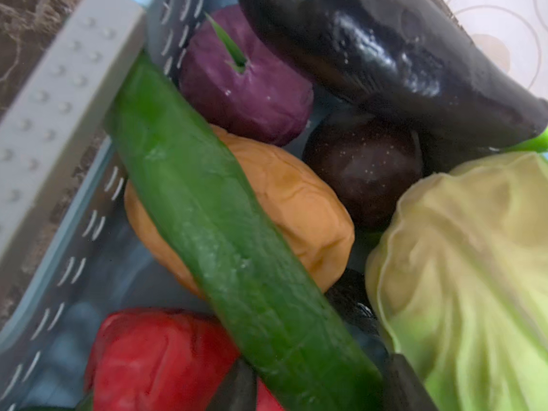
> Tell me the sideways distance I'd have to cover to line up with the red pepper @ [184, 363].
0.035 metres to the left, roughly.
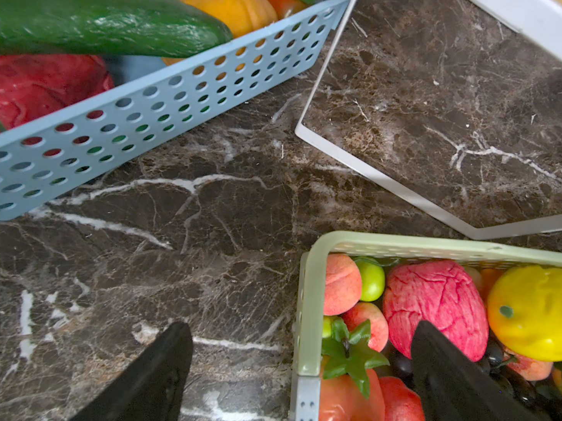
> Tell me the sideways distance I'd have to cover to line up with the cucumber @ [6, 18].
0.133 metres to the left, roughly.
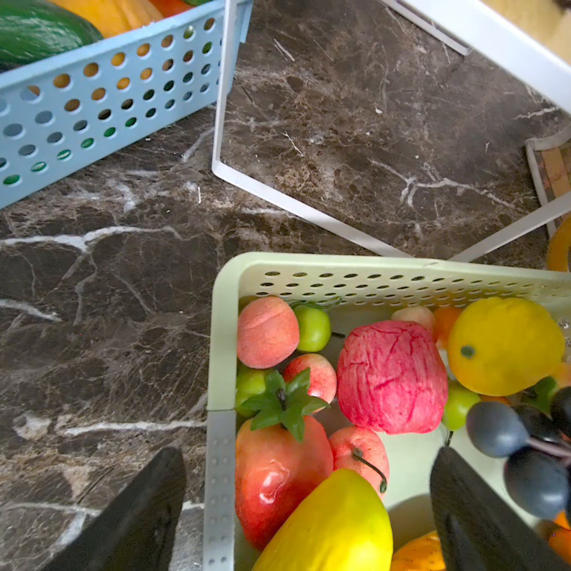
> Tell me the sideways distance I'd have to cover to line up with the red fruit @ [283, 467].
0.010 metres to the left, roughly.
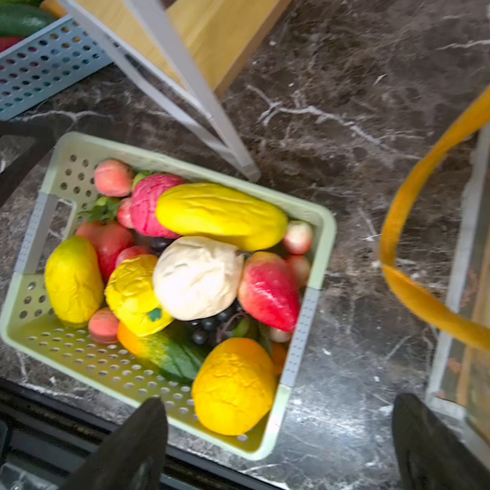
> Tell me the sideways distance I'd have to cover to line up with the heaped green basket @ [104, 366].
0.177 metres to the left, roughly.
